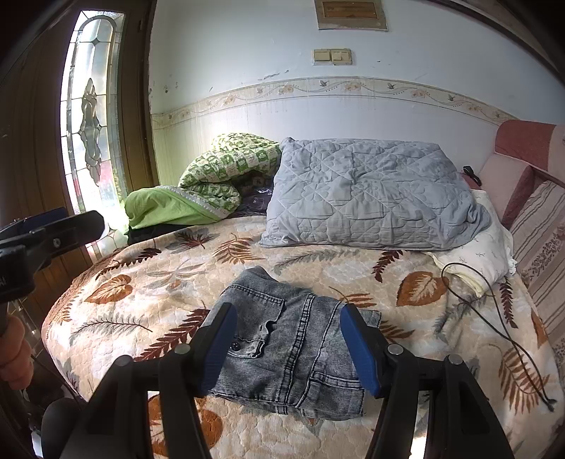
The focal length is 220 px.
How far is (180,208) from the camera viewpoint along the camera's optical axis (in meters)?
0.64

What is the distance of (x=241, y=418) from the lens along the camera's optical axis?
20.6 centimetres

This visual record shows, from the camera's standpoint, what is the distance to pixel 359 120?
0.78 meters

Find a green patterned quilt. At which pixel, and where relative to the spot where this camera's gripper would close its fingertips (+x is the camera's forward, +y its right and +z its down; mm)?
(218, 176), offset (564, -234, -288)

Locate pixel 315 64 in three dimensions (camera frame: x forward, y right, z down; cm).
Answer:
(70.4, 13.0, -82.7)

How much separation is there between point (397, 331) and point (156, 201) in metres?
0.77

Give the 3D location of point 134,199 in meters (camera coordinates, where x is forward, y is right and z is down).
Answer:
(0.604, -0.530, -0.174)

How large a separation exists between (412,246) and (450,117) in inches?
28.29

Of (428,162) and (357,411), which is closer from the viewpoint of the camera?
(357,411)

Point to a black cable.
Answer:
(511, 338)

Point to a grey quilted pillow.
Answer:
[371, 197]

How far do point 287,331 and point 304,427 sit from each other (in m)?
0.14

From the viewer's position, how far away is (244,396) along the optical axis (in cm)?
18.9

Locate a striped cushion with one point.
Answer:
(543,254)

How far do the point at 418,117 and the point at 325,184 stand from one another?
62.7 centimetres

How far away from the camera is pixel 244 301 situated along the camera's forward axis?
1.056 ft

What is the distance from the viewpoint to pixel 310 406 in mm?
182

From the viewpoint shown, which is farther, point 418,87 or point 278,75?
point 278,75

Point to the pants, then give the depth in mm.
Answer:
(282,339), 273 mm

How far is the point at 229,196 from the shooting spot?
718mm

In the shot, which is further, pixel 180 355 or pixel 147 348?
pixel 147 348

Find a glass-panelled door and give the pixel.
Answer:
(91, 112)

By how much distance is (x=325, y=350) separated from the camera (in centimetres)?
24.9
